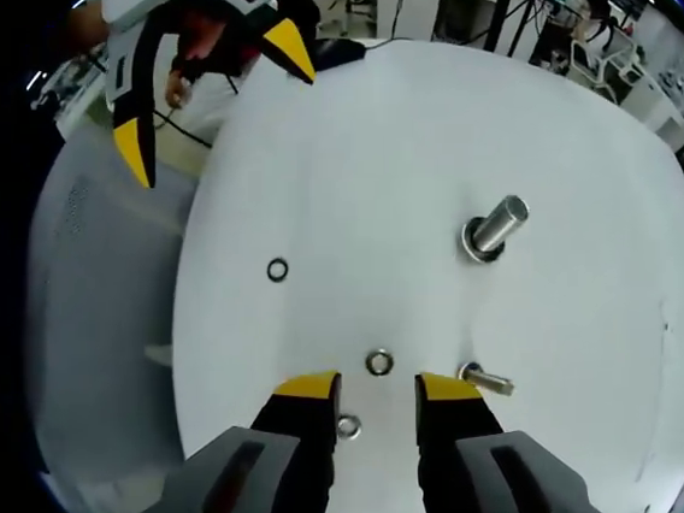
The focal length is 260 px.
From this vantage point, how far off is the white table at (370, 151)? Use cm.
The white table at (370, 151) is at a depth of 22.1 centimeters.
Looking at this photo, what's the depth of the large bolt at (493, 228)? Use cm.
The distance from the camera to the large bolt at (493, 228) is 13.8 centimeters.
Can you see whether point (349, 140) or point (365, 260) is farther from the camera?
Given point (349, 140) and point (365, 260), the farther one from the lens is point (349, 140).
